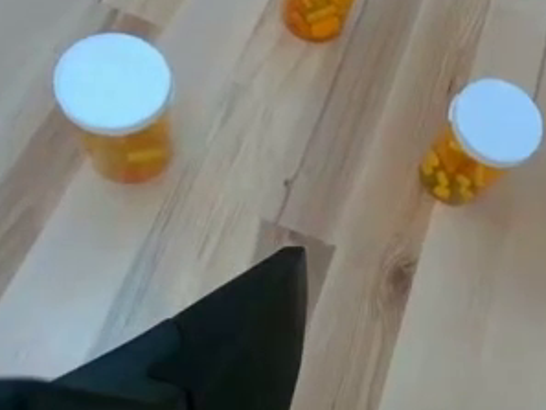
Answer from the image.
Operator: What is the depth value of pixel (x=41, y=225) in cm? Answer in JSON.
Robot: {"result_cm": 30.0}
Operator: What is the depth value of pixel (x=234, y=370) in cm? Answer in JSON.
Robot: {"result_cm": 7.4}
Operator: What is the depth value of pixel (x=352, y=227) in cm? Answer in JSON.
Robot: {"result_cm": 31.2}
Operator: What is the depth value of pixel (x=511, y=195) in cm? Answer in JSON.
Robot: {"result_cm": 32.6}
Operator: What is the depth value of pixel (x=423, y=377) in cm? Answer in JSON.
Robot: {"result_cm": 28.8}
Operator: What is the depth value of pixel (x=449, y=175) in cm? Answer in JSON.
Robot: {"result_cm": 30.3}
